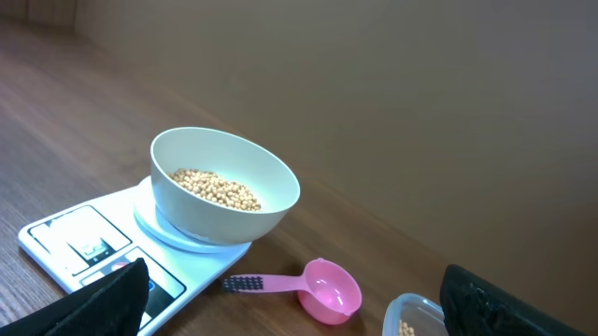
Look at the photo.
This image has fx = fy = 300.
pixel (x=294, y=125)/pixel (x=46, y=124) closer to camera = pixel (x=46, y=124)
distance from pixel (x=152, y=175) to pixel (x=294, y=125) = 40.4 centimetres
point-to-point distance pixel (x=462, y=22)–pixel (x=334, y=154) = 31.9 centimetres
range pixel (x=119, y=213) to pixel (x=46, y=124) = 23.7 centimetres
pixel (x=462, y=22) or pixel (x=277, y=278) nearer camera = pixel (x=277, y=278)
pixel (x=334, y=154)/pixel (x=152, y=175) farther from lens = pixel (x=334, y=154)
